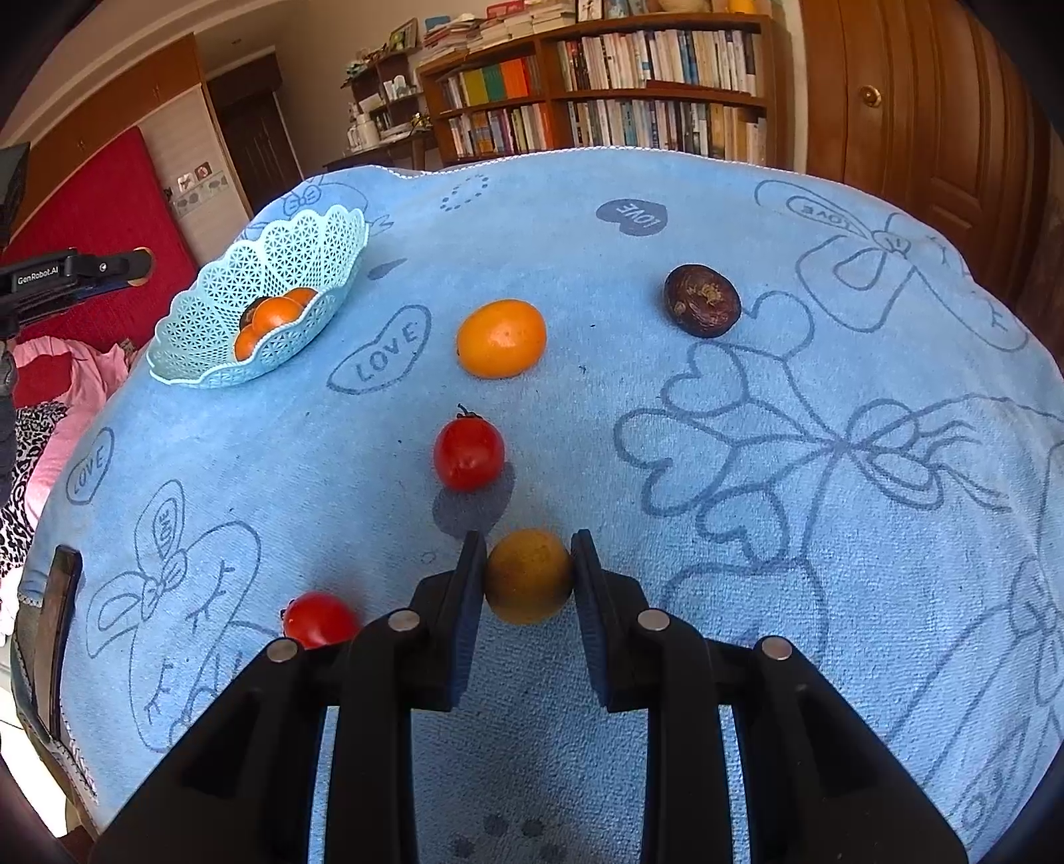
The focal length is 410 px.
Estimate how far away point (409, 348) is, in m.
0.237
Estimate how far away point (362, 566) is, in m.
0.149
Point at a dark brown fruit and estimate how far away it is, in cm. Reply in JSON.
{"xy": [702, 301], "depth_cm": 18.7}
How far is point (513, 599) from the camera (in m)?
0.111
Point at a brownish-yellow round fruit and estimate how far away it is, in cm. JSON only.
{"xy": [529, 577], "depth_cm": 11.1}
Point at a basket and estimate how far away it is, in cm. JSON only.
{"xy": [200, 333], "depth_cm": 27.9}
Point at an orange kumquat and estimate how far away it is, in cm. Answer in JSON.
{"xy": [501, 337], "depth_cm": 18.5}
